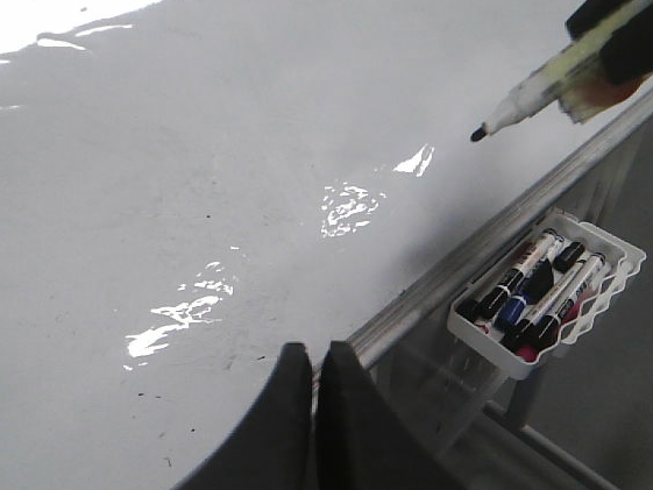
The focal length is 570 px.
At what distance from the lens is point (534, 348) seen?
508mm

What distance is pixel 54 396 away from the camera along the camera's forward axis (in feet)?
0.780

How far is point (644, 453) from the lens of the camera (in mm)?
1234

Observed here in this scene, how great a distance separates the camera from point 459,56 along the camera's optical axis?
1.314 ft

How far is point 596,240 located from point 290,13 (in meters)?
0.418

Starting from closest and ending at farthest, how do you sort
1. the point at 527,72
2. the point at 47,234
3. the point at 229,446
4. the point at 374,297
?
the point at 229,446 < the point at 47,234 < the point at 374,297 < the point at 527,72

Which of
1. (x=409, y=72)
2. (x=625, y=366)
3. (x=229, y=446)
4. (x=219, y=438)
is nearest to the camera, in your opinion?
(x=229, y=446)

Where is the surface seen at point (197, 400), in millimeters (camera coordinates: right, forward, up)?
(-60, 268, -72)

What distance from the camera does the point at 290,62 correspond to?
32.6cm

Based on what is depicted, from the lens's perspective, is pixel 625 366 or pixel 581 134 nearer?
pixel 581 134

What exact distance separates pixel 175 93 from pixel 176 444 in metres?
0.167

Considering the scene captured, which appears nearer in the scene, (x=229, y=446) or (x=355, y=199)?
(x=229, y=446)

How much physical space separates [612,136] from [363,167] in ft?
0.830

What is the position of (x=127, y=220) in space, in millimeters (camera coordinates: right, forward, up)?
(-92, 264, 11)

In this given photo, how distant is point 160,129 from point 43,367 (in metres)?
0.119

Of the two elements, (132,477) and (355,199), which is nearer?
(132,477)

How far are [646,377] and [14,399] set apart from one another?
1363 millimetres

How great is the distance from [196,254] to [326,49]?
0.496 ft

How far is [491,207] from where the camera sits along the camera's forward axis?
39.4 cm

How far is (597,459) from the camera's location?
1.190 metres

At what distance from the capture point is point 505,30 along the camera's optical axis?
43.1cm

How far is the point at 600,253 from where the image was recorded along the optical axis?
580 mm

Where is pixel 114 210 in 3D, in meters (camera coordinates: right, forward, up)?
(-0.097, 0.261, 0.016)
